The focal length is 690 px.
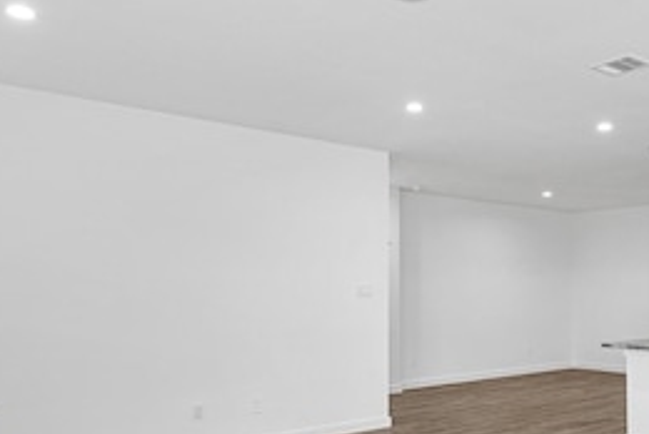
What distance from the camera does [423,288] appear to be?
9.81 metres

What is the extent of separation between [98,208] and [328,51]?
2.39 meters

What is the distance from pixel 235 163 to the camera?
6.29 m

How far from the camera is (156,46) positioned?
4.45 metres

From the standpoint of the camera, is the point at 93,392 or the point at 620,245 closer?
the point at 93,392

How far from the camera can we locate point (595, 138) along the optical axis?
5.99 m

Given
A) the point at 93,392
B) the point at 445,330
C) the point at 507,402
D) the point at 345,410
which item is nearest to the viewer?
the point at 93,392

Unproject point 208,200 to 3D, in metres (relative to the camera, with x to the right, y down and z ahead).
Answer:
(-0.87, -0.10, 6.16)

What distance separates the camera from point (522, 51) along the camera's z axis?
3993 mm

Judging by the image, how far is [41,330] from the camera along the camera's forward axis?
5.48m

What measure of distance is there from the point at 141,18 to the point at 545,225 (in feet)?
28.3

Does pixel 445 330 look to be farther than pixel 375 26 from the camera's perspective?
Yes

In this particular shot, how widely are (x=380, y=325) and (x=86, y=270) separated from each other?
2.62m

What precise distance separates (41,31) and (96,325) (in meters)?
2.22

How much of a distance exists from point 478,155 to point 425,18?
355 centimetres

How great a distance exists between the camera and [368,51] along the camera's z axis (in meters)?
4.23

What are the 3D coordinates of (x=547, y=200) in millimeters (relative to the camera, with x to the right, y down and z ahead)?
(3498, -274, 10314)

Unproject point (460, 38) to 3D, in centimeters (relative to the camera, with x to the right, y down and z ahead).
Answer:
(79, -99, 389)

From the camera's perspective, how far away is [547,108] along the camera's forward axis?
513 cm

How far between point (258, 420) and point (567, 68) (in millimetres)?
3916

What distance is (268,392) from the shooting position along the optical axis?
20.4ft

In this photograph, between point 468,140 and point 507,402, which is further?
point 507,402

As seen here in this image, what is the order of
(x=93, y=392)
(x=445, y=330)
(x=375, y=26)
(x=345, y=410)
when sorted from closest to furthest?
(x=375, y=26), (x=93, y=392), (x=345, y=410), (x=445, y=330)
